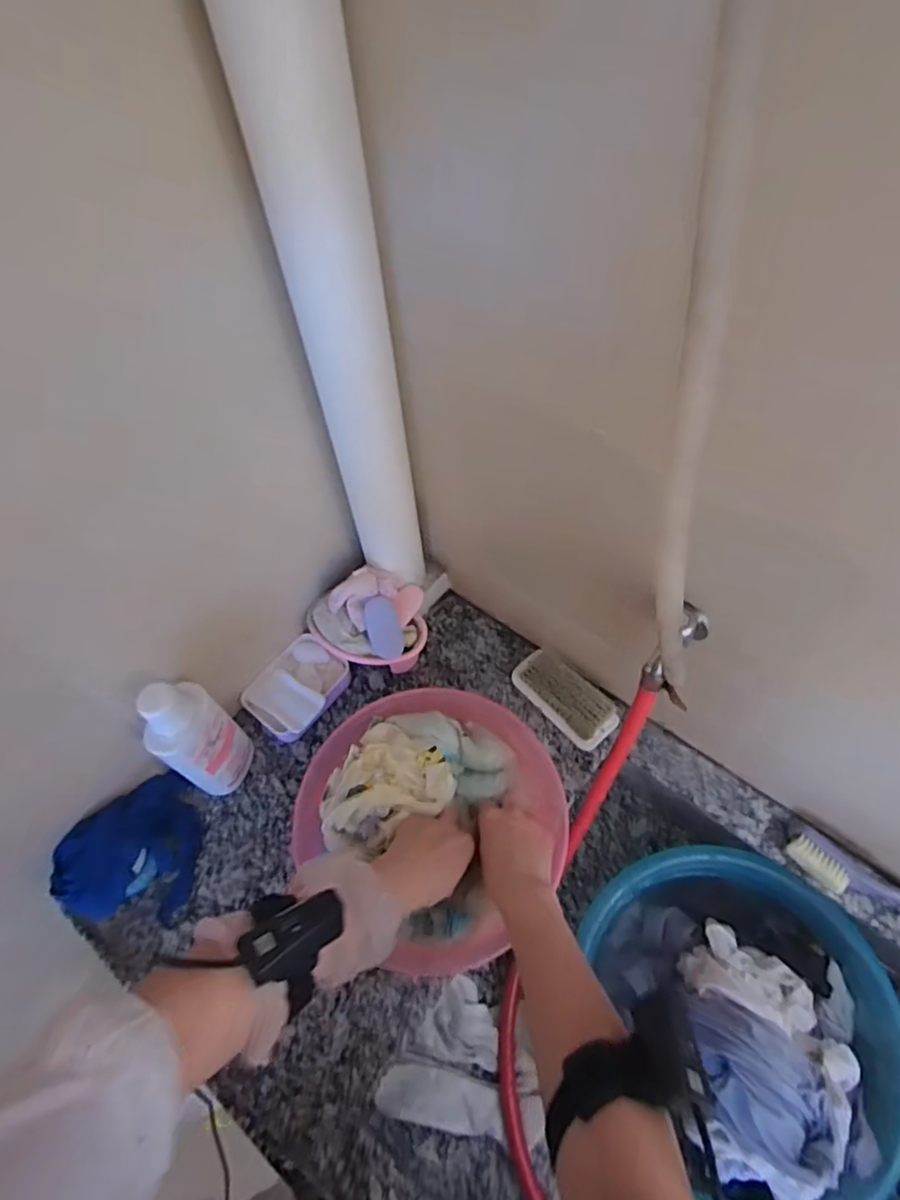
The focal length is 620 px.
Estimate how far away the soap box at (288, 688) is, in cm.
79.0
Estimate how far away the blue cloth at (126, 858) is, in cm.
68.1
